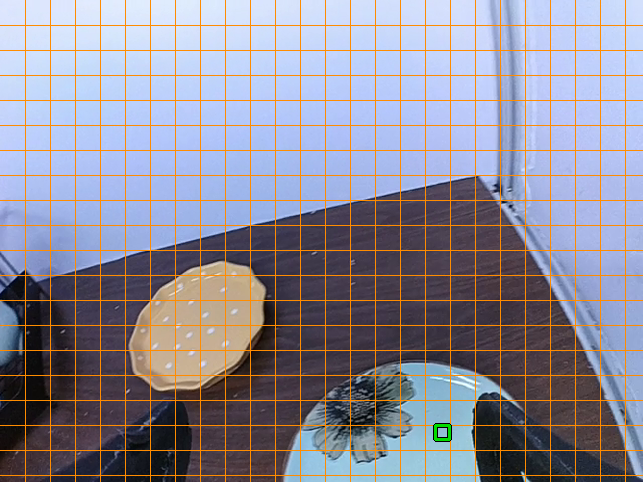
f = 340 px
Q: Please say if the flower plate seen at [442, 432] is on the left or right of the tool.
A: Right, I think.
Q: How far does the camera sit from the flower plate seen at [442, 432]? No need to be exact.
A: 24 centimetres or so.
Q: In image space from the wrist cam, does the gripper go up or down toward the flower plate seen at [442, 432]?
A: Down in the wrist-cam view.
